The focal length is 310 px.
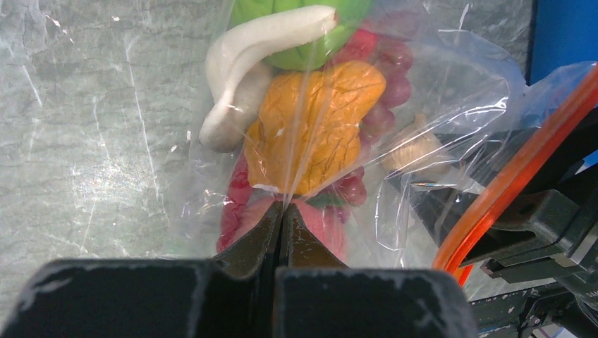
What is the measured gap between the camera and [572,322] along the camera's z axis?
453 millimetres

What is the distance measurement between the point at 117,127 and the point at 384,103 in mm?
157

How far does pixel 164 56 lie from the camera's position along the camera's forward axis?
0.17 metres

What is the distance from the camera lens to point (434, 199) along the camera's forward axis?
0.20 meters

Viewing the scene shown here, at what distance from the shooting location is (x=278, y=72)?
15.1cm

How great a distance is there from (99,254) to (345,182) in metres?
0.17

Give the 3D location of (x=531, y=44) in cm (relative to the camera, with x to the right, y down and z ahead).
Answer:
(19.9, -10.8, 25.6)

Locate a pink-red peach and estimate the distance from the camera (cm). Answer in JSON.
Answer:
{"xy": [321, 222], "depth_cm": 17.4}

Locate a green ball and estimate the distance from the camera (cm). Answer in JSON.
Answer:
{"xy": [310, 53], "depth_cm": 14.0}

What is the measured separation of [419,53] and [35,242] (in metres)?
0.28

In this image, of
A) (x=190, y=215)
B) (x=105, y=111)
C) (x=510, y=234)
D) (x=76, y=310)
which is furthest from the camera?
(x=190, y=215)

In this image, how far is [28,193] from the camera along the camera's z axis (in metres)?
0.17

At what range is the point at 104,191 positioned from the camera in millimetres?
188

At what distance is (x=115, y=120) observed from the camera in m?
0.17

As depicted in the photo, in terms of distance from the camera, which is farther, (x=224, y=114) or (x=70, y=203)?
(x=70, y=203)

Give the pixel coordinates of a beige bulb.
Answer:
[416, 151]

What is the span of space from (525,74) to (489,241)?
0.19m

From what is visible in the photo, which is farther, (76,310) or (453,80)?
(453,80)

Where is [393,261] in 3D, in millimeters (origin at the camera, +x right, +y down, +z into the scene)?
(90, 86, 287)

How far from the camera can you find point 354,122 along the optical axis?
0.525ft
